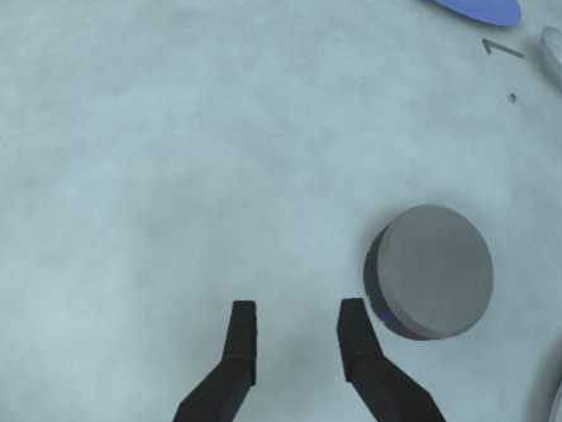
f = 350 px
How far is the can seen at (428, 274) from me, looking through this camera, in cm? 18.8 cm
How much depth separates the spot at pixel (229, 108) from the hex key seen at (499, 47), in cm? 7.7 cm
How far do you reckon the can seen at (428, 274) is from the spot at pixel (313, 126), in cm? 13.9 cm
